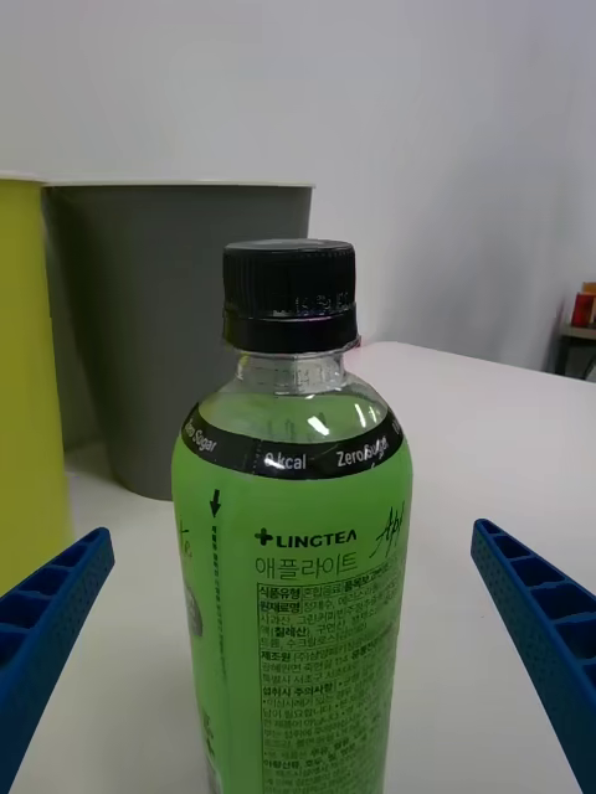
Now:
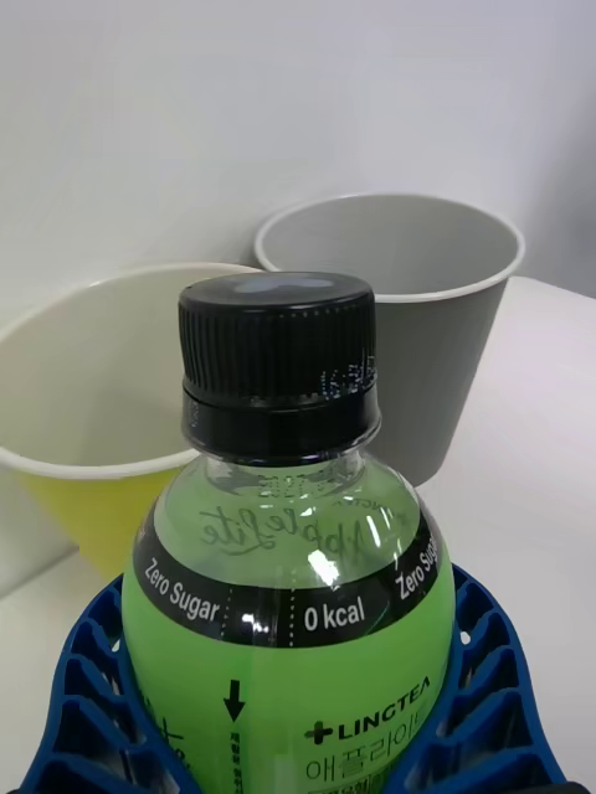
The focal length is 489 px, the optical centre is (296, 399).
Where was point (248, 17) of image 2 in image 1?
out of view
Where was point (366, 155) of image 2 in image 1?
[196, 158]
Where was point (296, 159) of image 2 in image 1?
[108, 133]
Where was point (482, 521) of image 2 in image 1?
hidden
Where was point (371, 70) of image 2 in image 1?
[194, 76]
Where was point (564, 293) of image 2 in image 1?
[437, 352]
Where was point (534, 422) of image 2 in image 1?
hidden
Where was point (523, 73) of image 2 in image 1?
[362, 138]
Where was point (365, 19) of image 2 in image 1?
[182, 28]
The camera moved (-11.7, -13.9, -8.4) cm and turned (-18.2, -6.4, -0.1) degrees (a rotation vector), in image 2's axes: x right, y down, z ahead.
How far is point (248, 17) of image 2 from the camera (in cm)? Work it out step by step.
Same point in image 1: out of view, so can't triangulate
Depth by eye ≈ 33.8 cm
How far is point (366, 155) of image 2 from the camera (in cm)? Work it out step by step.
Same point in image 1: (196, 158)
Lens distortion: small
With the camera's turn undone = (196, 158) rotated by (18.2, 6.4, 0.1) degrees = (235, -73)
Shift in y = -73 - 155 = -228 px
Pixels from centre = -73 - 399 = -472 px
Depth = (focal length * move down - pixels from centre * move ahead) / shift = (489 * (-13.9) - (-472) * (-8.4)) / (-228) = (-6797.1 - 3964.8) / (-228) = -10761.9 / (-228) = 47.2 cm
